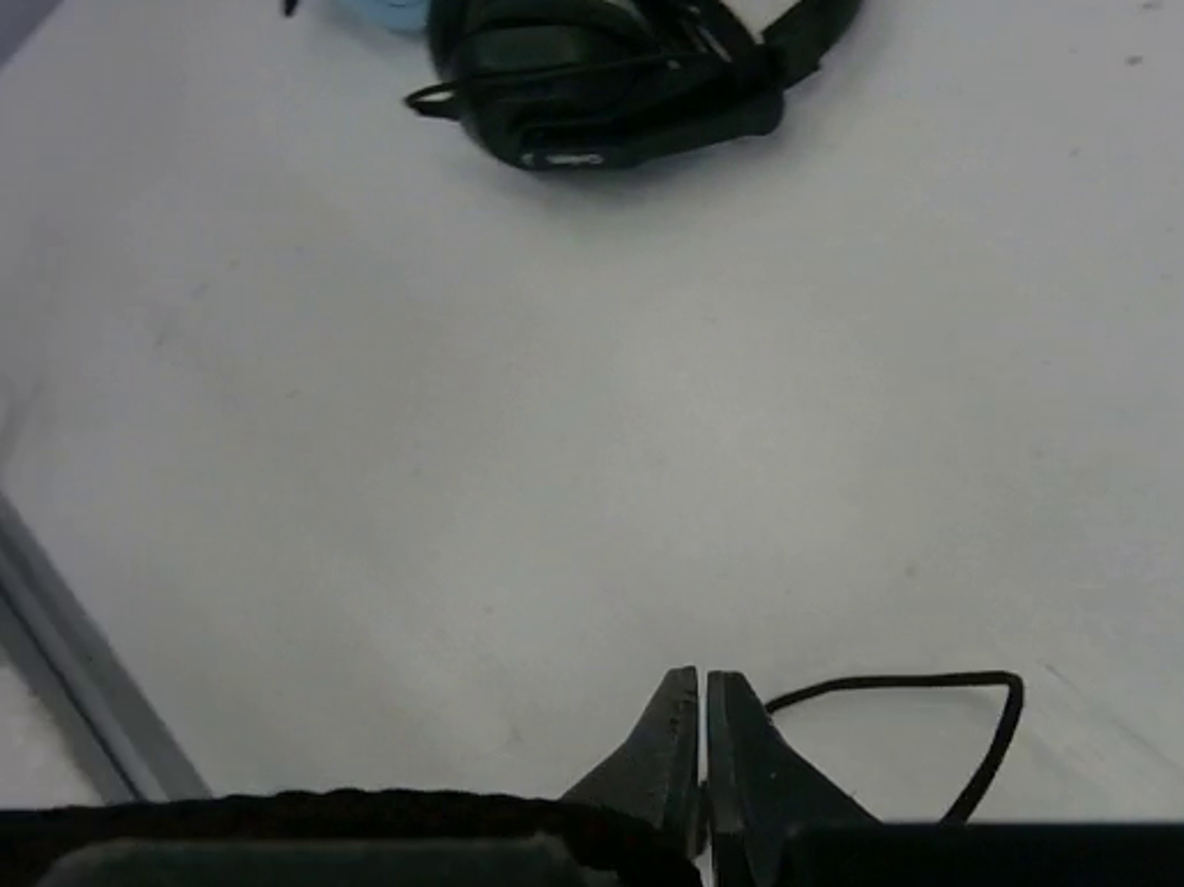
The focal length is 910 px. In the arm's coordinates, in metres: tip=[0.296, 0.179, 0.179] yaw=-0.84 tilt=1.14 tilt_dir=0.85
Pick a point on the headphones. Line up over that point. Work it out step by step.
Headphones: at (558, 79)
Going straight down, the gripper lands at: (839, 756)
Error right in the picture ≈ -0.093 m
Error up in the picture ≈ 0.265 m
Picture right, in the arm's axes = (cos(yaw), sin(yaw)) = (cos(-0.84), sin(-0.84)) = (0.667, -0.745)
Picture up, in the arm's axes = (-sin(yaw), cos(yaw)) = (0.745, 0.667)
Move = error right × picture right + error up × picture up = -0.093 × (0.667, -0.745) + 0.265 × (0.745, 0.667) = (0.135, 0.246) m
Target = tip + move = (0.296, 0.179) + (0.135, 0.246) = (0.431, 0.425) m
Length of the move = √(0.135² + 0.246²) = 0.281 m
Already lined up (within 0.02 m)? 0.281 ≥ 0.02, so no
